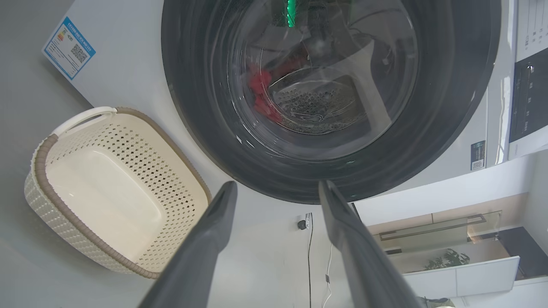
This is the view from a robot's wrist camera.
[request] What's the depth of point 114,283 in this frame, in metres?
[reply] 0.38 metres.
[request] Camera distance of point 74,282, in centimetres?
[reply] 33 centimetres.
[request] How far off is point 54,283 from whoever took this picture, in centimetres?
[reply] 30 centimetres.
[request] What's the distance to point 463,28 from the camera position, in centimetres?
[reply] 21 centimetres.
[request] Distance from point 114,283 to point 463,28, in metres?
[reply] 0.66 metres.
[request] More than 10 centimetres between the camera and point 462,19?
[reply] Yes.
